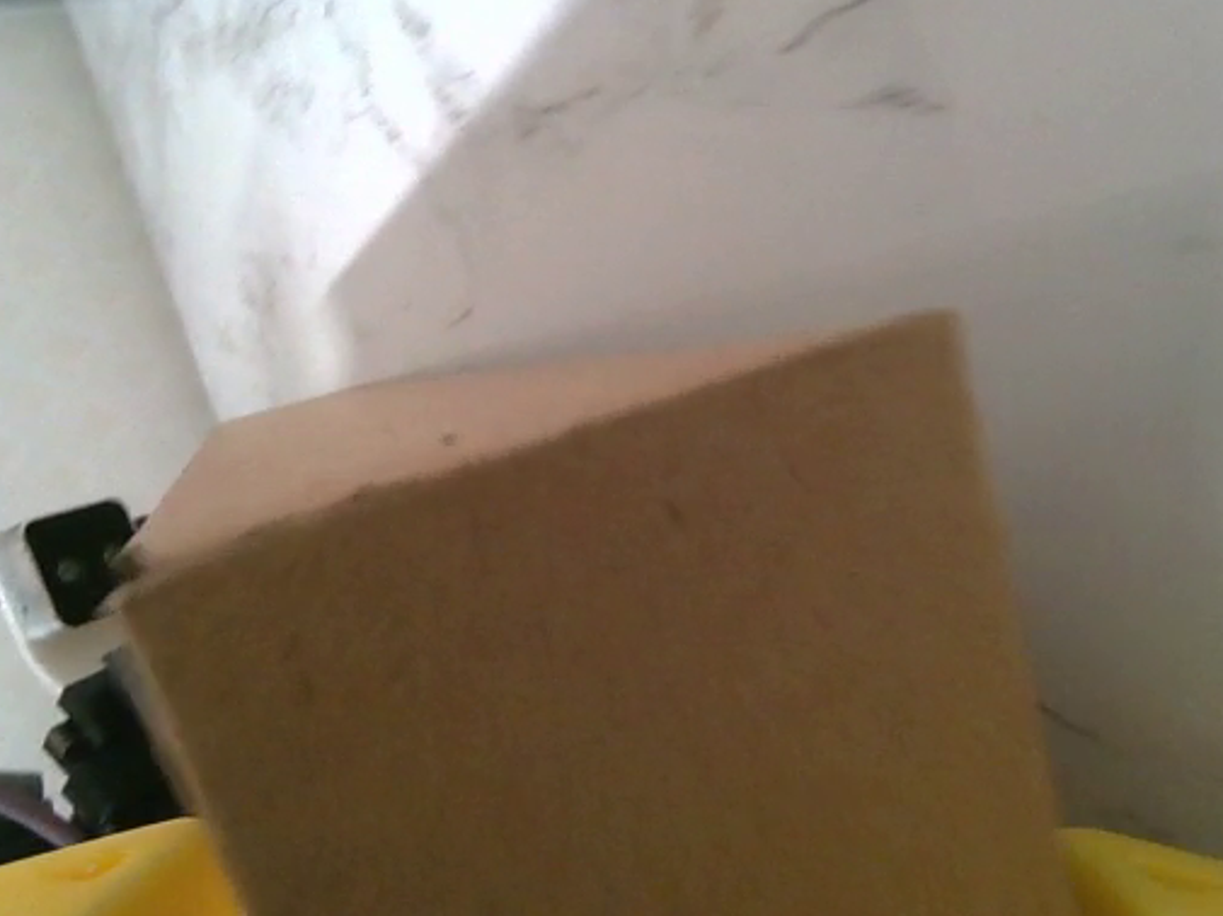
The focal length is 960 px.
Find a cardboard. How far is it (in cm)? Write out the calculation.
Location: (594, 699)
Opposite edges: (196, 797), (1030, 692)
Span in the image = √((1030 − 196)² + (797 − 692)²) = 841 px
True span ≈ 6.2 cm
Distance = focal length × true span ÷ span in the image = 960 × 6.2 ÷ 841 = 7.1 cm
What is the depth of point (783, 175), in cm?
11.8
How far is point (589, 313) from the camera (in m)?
0.172
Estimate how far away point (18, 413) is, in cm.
71.9
